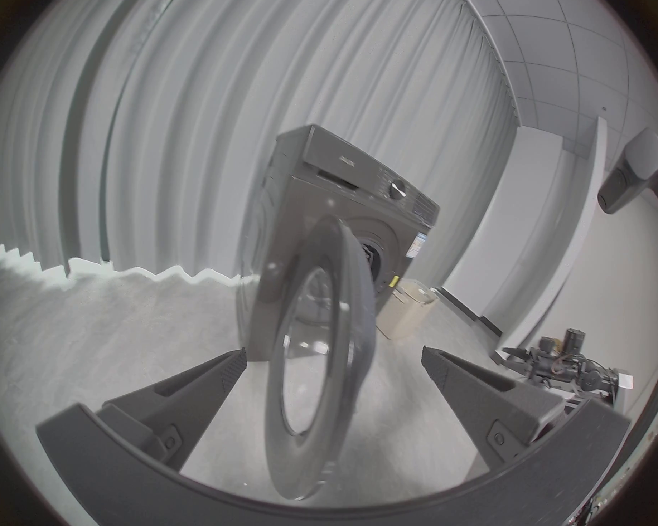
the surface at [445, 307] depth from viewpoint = 2099 mm
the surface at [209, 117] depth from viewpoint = 569 mm
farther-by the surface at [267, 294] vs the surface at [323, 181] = 111 mm
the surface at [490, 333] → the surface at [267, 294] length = 2909 mm
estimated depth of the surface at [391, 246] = 643 mm
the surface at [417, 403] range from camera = 764 mm
